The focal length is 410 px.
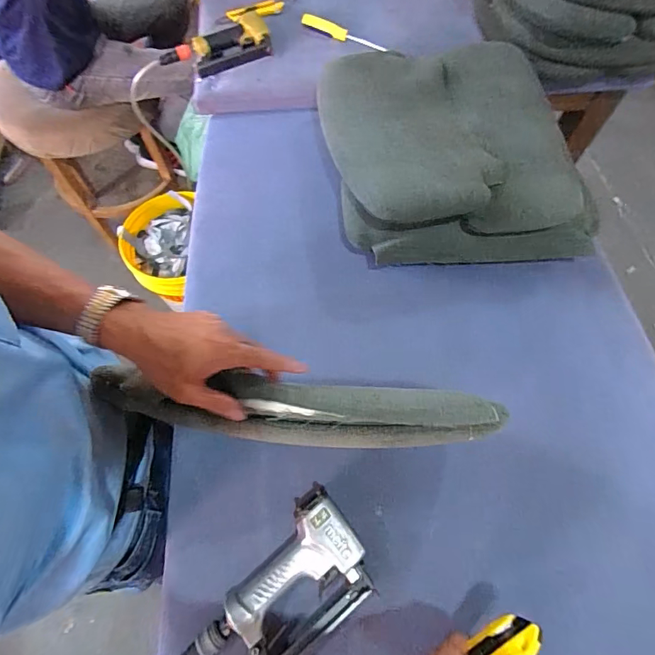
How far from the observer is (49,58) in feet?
3.446

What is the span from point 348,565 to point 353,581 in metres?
0.018

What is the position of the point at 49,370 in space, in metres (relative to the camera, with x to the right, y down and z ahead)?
(-0.221, 0.032, 0.338)

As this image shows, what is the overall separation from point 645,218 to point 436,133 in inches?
62.61

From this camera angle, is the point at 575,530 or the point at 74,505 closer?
the point at 74,505

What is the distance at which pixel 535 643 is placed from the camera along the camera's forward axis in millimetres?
434

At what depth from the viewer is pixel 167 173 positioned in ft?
5.025

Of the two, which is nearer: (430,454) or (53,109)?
(430,454)

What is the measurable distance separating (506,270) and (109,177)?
72.76 inches

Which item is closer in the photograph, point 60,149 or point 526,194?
point 526,194

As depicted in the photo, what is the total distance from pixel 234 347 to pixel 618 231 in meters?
1.844

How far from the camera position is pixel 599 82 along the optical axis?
0.902 metres

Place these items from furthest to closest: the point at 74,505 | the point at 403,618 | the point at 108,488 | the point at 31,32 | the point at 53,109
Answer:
1. the point at 53,109
2. the point at 31,32
3. the point at 403,618
4. the point at 108,488
5. the point at 74,505

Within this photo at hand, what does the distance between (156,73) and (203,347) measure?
3.473 ft

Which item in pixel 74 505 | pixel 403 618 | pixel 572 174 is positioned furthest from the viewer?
pixel 572 174

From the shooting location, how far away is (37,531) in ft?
1.065

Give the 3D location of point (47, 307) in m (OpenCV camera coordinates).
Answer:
(-0.247, -0.019, 0.370)

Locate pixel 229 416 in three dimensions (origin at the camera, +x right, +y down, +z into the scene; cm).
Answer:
(-9.5, 8.4, 41.1)

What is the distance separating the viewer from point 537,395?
0.666 m

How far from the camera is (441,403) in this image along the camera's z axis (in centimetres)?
40.6

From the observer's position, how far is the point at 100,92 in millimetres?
1115

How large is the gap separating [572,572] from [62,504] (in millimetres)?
592

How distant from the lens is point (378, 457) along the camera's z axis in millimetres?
611
